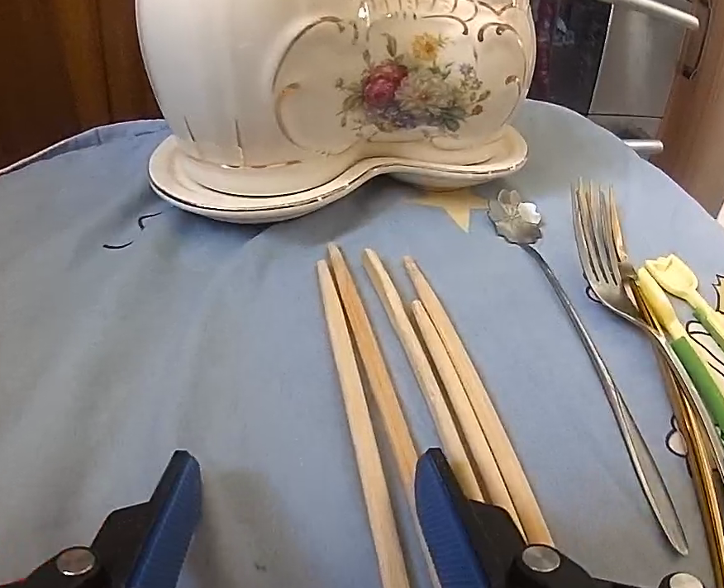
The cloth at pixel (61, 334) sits 15 centimeters from the camera.
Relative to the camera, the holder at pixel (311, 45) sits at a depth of 15 centimeters.
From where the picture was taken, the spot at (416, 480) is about 12 centimeters away.
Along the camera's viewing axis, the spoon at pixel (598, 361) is 17 centimeters out.
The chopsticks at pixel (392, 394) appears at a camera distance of 15 centimeters.
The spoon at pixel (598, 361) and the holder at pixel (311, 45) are 15 centimeters apart.
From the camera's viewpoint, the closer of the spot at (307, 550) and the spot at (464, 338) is the spot at (307, 550).
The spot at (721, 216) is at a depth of 102 centimeters.
